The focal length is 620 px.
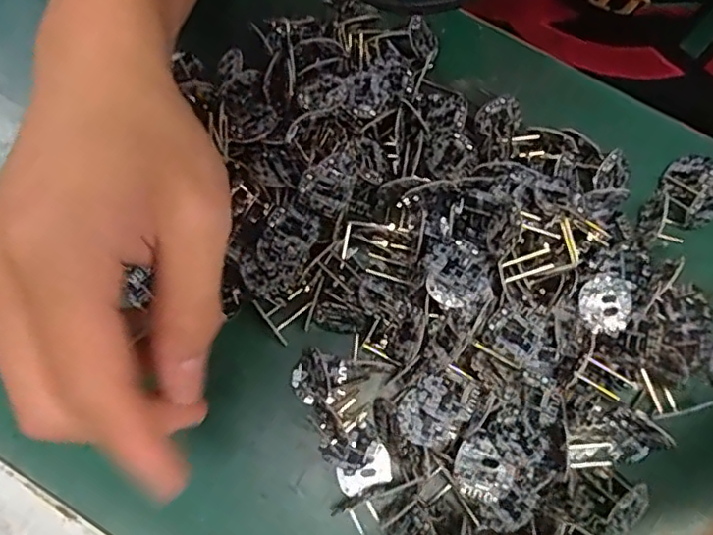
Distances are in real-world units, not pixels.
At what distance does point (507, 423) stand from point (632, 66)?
19.4 centimetres

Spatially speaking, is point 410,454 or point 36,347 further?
point 410,454

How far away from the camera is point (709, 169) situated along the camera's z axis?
11.15 inches

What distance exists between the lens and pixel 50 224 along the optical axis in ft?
0.527

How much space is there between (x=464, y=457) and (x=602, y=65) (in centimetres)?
21.3

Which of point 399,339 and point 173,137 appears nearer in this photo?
point 173,137

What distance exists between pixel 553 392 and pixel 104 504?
0.625 feet

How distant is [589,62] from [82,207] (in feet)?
0.879

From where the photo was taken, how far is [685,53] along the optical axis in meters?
0.291

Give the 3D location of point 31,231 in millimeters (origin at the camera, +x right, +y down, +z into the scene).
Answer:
(-83, -9, 160)

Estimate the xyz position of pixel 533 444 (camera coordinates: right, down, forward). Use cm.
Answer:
(6.8, 6.8, 24.3)

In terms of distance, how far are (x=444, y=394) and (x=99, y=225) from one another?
0.476 ft

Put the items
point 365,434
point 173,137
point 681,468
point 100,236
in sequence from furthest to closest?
point 681,468, point 365,434, point 173,137, point 100,236

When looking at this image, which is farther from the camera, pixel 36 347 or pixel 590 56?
pixel 590 56

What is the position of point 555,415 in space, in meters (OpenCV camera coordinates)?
(0.080, 0.059, 0.252)

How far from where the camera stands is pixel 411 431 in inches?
9.78

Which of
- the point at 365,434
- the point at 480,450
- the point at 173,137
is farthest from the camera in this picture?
the point at 365,434

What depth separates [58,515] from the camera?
0.865ft

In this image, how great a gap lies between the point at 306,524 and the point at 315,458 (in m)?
0.027

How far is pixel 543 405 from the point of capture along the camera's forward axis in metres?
0.253

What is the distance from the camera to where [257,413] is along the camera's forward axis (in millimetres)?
275

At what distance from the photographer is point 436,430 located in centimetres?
24.8

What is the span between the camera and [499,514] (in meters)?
0.240
